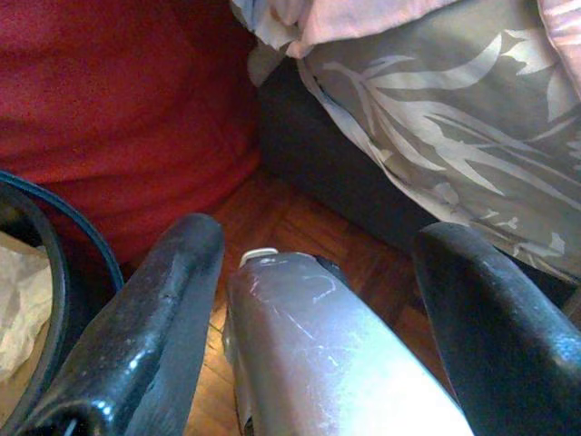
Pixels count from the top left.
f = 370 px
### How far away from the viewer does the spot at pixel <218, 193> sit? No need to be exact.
Roughly 59 cm from the viewpoint.

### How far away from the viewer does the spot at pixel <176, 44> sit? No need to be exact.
Roughly 40 cm from the viewpoint.

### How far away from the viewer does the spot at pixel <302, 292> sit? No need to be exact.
Roughly 17 cm from the viewpoint.

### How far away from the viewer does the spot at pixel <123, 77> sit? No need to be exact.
Roughly 37 cm from the viewpoint.

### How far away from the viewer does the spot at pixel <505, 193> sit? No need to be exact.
Roughly 34 cm from the viewpoint.

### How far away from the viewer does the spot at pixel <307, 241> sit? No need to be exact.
Roughly 60 cm from the viewpoint.

